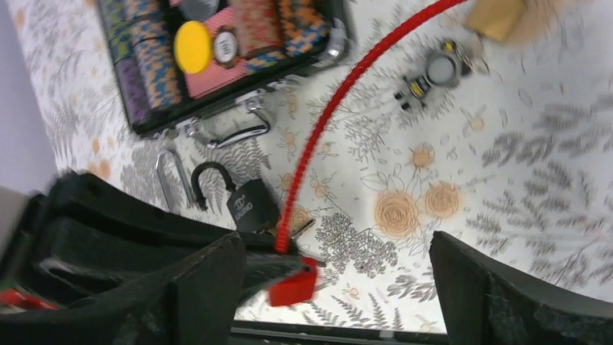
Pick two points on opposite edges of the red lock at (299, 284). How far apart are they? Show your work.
Actual size ≈ 3.7 cm
Endpoints: (276, 306), (317, 268)
Size in the image = √((317 − 276)² + (306 − 268)²) = 56 px
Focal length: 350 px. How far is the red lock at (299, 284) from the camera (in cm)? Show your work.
Depth = focal length × actual size ÷ size in the image = 350 × 3.7 ÷ 56 = 23.1 cm
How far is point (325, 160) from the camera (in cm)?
32.6
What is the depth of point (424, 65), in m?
0.266
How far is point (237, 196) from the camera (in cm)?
35.8
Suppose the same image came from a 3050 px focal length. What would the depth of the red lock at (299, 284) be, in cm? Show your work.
Depth = focal length × actual size ÷ size in the image = 3050 × 3.7 ÷ 56 = 201.5 cm
